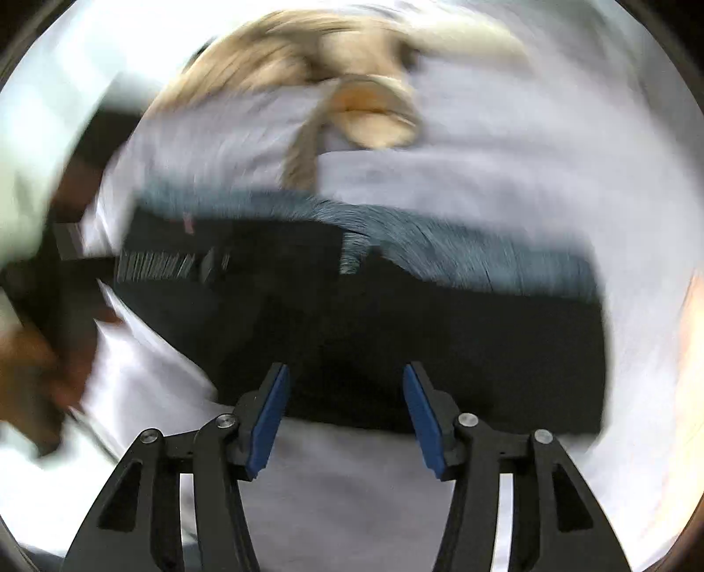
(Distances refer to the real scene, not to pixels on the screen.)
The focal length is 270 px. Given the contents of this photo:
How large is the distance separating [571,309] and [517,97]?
1.222 ft

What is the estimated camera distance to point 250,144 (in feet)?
0.96

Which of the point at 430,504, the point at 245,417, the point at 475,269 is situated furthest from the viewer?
the point at 475,269

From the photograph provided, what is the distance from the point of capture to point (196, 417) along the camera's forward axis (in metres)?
0.21

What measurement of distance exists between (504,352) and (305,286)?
17.2 centimetres

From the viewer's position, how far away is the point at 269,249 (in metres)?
0.25

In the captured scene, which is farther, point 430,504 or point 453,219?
point 453,219

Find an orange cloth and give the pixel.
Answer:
(694, 308)

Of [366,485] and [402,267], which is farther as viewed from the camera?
[402,267]

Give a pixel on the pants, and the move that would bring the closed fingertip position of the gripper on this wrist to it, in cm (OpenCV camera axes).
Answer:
(440,334), offset (6.9, -1.0, 6.6)

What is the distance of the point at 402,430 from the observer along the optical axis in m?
0.18

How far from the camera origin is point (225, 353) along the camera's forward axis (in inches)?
8.76

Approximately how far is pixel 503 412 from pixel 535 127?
1.227ft

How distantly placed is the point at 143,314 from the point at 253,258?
0.514ft

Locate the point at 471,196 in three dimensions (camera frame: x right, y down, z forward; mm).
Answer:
(120, -99, 230)

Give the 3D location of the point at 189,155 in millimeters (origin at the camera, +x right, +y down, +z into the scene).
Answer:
(-217, -198, 288)

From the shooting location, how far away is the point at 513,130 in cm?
25.7

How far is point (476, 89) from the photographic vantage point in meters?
0.30

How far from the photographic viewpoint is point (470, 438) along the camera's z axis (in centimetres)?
6.6
